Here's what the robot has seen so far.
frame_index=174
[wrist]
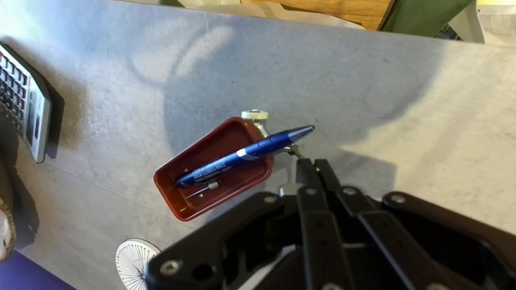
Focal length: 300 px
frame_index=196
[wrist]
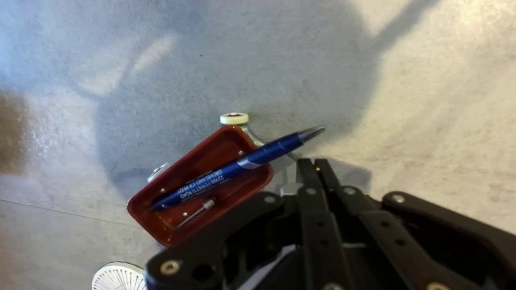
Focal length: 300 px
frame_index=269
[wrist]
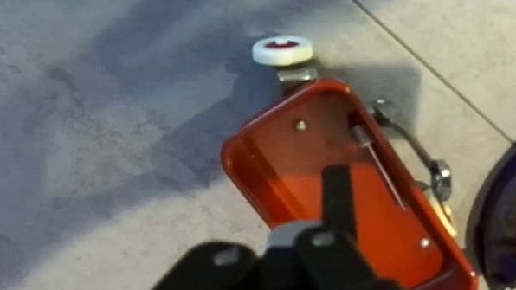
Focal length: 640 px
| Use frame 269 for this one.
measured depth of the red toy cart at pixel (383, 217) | 24.2 centimeters |
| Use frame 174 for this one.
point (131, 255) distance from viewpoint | 38.3 centimeters |
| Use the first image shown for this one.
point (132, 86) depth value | 30.8 centimeters |
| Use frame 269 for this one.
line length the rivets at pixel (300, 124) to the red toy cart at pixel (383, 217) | 5.0 centimeters |
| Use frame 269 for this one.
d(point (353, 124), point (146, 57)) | 8.2 centimeters |
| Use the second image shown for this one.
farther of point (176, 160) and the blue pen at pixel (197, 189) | point (176, 160) |
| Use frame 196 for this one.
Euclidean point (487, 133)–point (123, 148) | 28.2 centimeters |
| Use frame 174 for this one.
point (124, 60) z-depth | 30.3 centimeters |
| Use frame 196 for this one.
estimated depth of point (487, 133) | 18.6 centimeters |
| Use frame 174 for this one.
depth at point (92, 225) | 41.7 centimeters |
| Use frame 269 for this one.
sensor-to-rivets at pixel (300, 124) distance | 23.2 centimeters |
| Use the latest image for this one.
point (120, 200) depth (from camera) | 26.9 centimeters |
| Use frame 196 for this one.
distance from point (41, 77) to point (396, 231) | 31.6 centimeters |
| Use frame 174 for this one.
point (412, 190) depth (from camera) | 21.7 centimeters |
